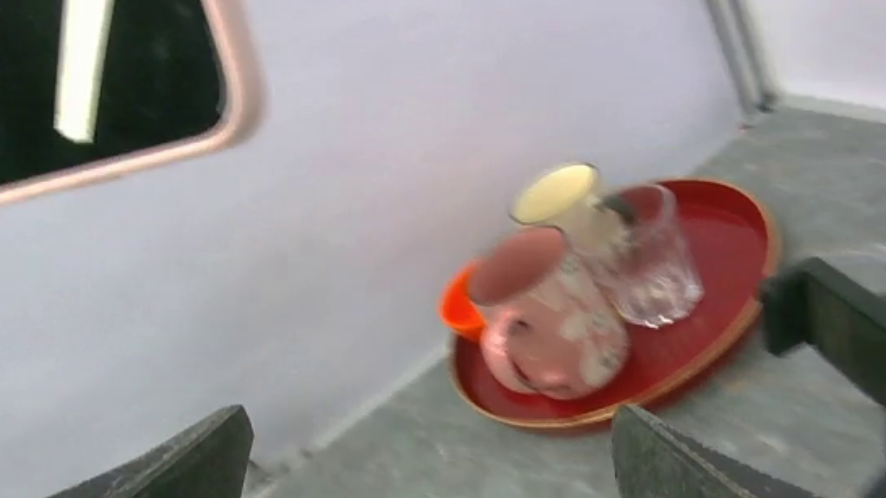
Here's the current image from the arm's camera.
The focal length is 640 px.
Which way should I jog the tool to line it up with the pink mug at <547, 323>, left or right?
right
Tell me whether the jaws would still fall short of the pink mug at <547, 323> once pushed 47 centimetres along their axis.
no
